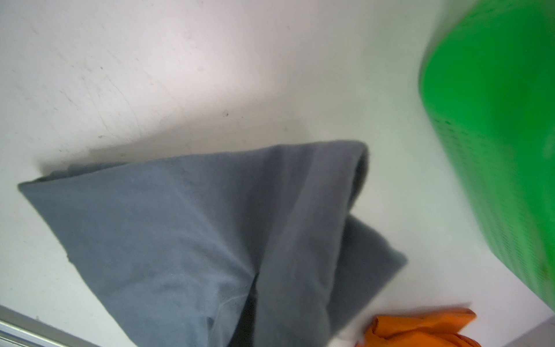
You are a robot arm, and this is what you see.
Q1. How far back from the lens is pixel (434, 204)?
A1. ~212 mm.

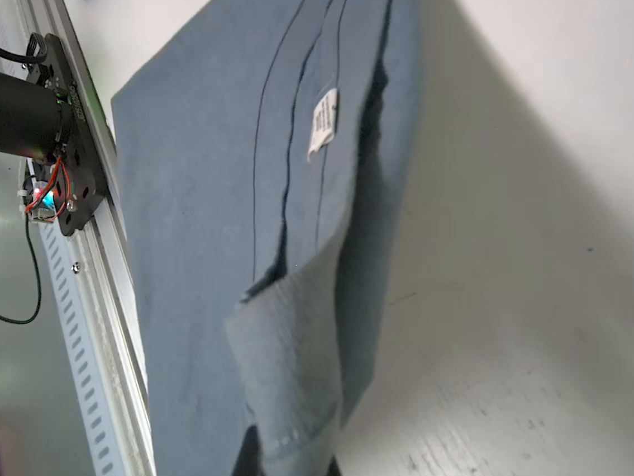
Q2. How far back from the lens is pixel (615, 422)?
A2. ~134 mm.

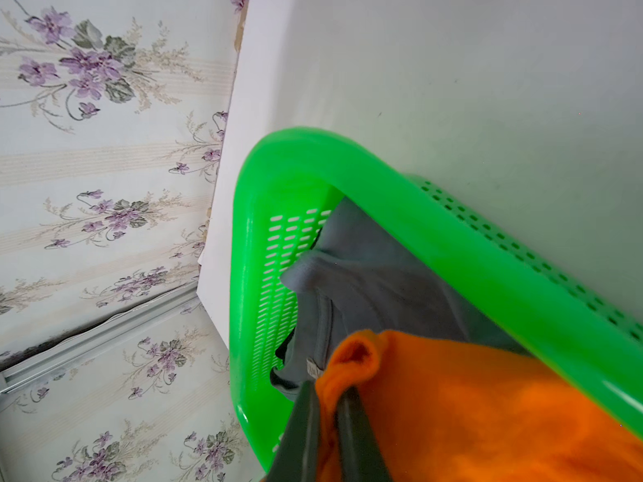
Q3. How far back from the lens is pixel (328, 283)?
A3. ~177 mm.

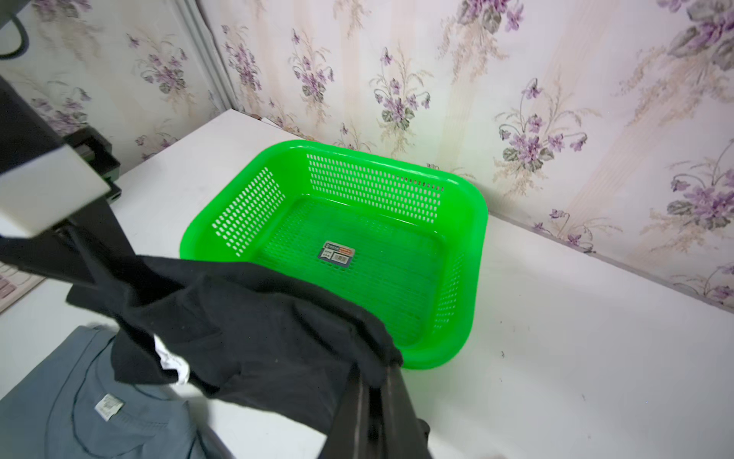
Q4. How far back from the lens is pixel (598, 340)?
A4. ~337 mm.

